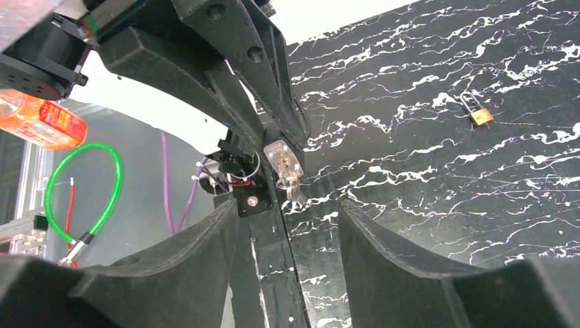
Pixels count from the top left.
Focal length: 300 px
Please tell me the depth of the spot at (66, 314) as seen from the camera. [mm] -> 40 millimeters
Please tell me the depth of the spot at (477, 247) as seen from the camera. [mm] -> 465 millimeters
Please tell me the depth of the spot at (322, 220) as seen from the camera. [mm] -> 527 millimeters
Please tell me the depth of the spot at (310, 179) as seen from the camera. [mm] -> 560 millimeters
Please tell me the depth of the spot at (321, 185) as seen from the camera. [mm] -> 551 millimeters
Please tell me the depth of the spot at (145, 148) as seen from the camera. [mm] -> 657 millimeters
